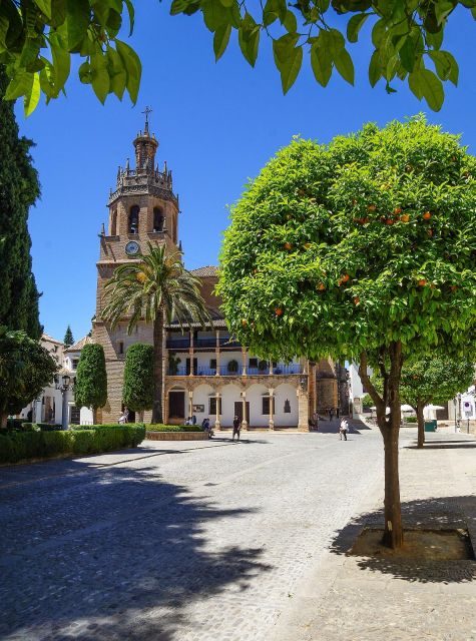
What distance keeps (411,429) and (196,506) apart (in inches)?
1600

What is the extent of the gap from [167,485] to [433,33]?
13.0m

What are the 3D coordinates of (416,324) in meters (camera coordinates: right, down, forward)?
(1.99, 0.04, 6.20)

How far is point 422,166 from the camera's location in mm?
6805

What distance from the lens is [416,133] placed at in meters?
6.99

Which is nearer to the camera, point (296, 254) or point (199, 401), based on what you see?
point (296, 254)

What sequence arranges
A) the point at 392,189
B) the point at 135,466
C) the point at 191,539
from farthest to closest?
1. the point at 135,466
2. the point at 191,539
3. the point at 392,189

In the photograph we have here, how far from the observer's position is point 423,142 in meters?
6.74

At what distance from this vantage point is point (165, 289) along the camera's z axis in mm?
31703

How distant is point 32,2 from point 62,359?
72.7 m

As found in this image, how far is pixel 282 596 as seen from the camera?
5.54 meters

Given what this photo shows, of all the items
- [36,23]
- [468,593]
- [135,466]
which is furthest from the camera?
[135,466]

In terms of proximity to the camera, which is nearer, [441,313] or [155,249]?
[441,313]

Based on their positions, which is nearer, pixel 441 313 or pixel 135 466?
pixel 441 313

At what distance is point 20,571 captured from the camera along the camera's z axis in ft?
21.0

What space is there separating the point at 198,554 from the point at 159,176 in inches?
1709

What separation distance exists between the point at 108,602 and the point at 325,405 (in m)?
60.6

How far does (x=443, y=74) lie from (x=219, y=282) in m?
5.63

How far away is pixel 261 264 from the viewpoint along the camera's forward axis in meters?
6.96

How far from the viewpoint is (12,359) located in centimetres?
1717

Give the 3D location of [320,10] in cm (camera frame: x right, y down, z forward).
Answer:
(33, -125, 223)

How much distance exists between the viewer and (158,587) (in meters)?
5.80

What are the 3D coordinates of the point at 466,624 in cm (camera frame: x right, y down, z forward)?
(189, 252, 461)
